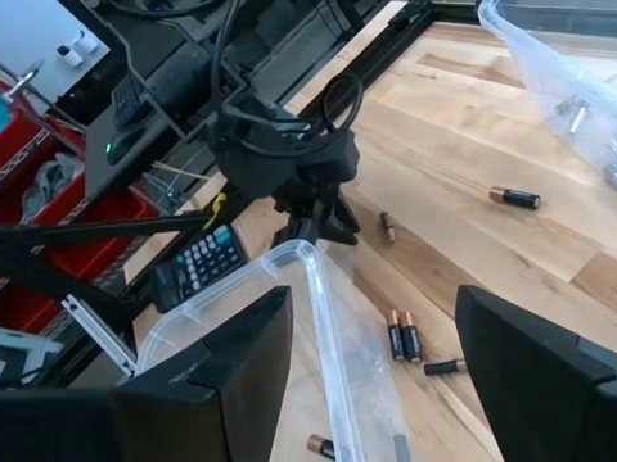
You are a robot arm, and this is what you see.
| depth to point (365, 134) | 62 centimetres |
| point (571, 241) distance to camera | 34 centimetres |
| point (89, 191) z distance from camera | 106 centimetres |
